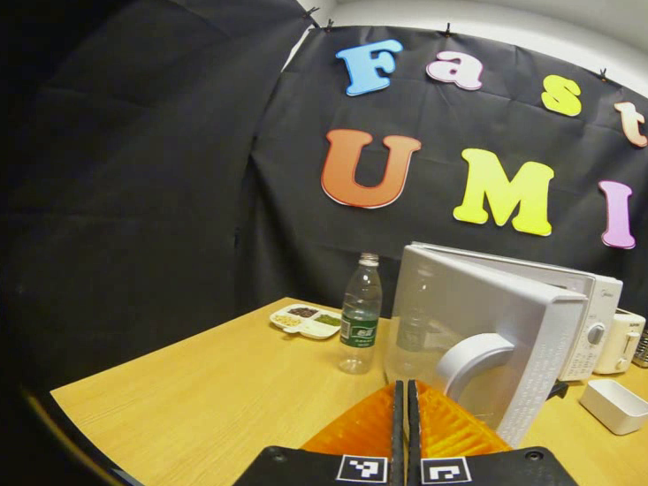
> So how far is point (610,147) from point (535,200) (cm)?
Around 48 cm.
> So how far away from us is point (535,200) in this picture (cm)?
Roughly 73 cm.
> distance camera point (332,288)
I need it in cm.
87 cm, roughly.
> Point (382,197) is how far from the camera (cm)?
Depth: 86 cm.
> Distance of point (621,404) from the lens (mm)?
I'd say 168 mm.
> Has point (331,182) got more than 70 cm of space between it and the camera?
Yes.
